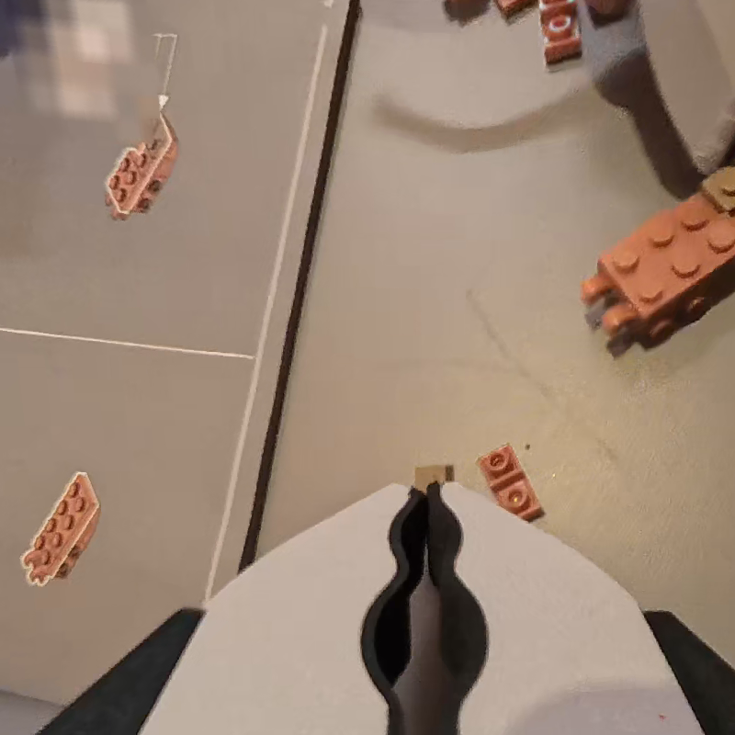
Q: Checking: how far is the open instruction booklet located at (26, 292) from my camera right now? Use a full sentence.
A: The range from the camera to the open instruction booklet located at (26, 292) is 0.208m.
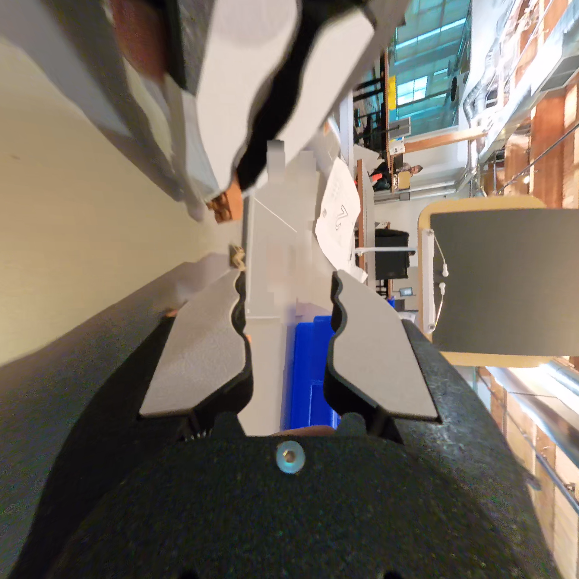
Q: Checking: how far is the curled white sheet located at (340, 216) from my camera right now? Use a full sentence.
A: The range from the camera to the curled white sheet located at (340, 216) is 0.410m.
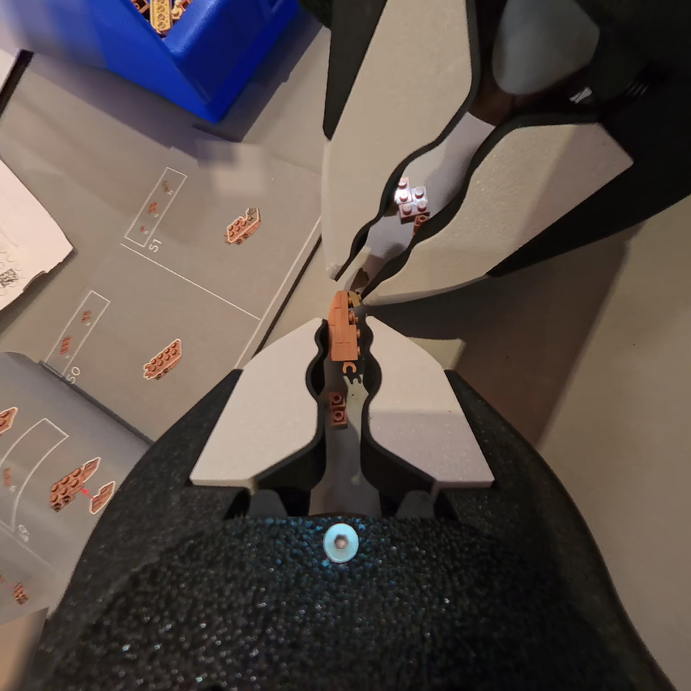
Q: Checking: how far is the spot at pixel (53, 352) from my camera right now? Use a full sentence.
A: The range from the camera to the spot at pixel (53, 352) is 0.184m.
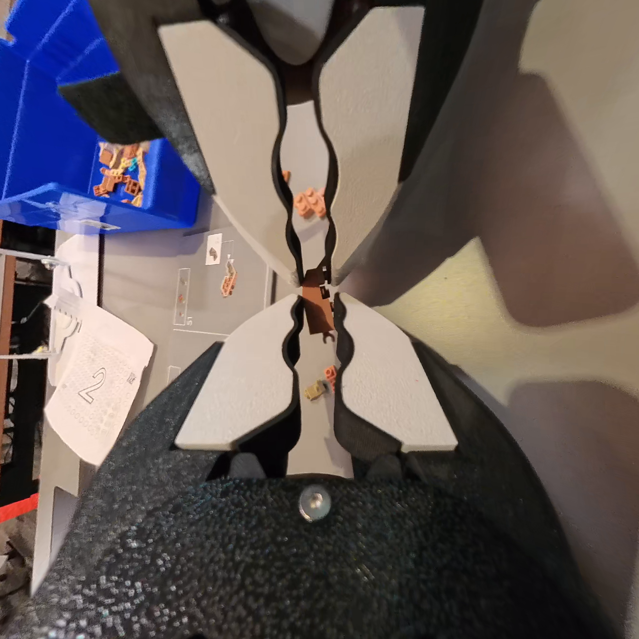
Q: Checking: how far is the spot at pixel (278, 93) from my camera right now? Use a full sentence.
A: The range from the camera to the spot at pixel (278, 93) is 0.076m.
